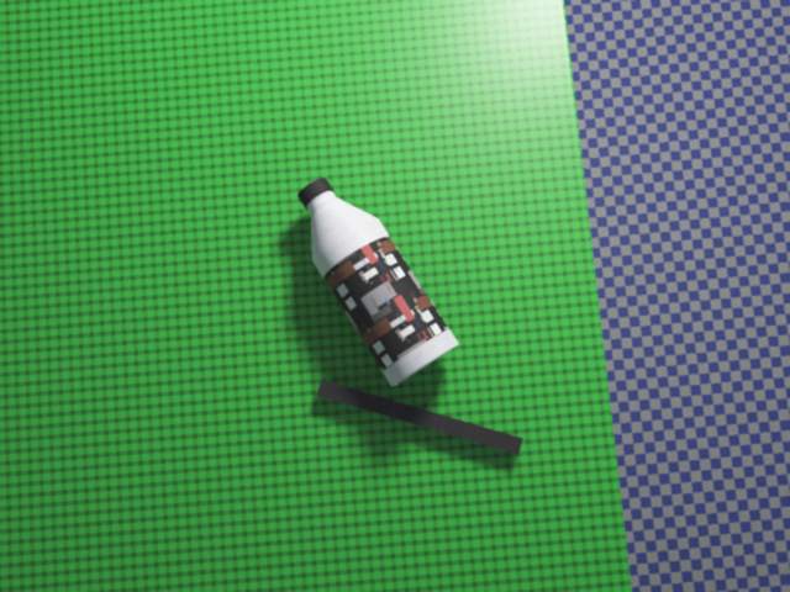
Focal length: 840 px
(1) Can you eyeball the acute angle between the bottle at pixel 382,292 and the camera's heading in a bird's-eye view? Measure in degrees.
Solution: 29
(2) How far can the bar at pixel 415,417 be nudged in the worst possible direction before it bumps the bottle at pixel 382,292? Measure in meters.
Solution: 0.014
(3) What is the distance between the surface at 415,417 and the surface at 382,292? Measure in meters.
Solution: 0.119
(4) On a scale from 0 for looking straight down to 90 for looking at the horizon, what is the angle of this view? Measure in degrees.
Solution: 7
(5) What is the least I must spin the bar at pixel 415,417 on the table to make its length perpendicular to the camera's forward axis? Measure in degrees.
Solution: 16
